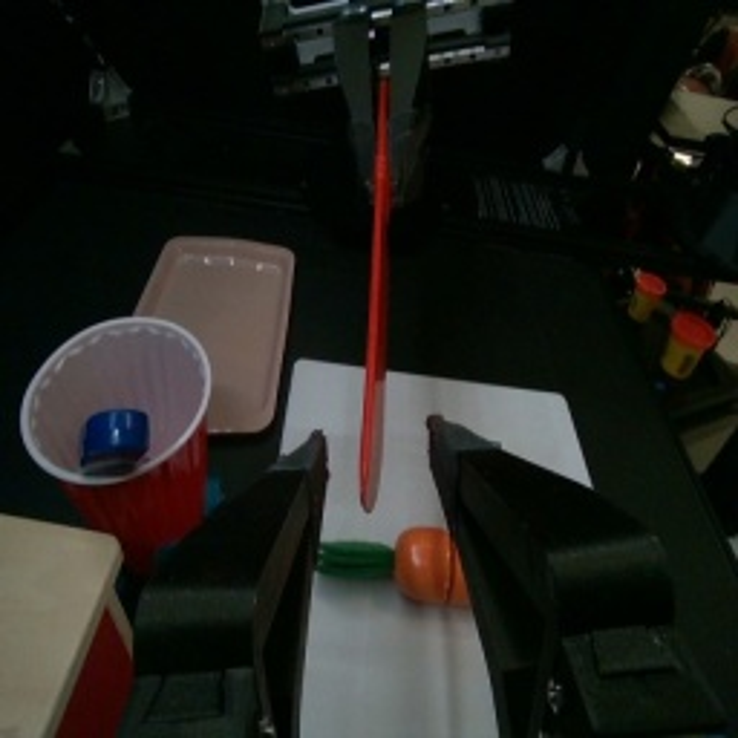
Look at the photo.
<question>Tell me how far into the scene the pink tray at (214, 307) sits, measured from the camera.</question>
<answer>20.9 in or so.</answer>
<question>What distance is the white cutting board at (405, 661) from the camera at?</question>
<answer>It's 12.5 in away.</answer>
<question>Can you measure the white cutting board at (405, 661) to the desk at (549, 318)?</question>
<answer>Straight line: 15.8 in.</answer>
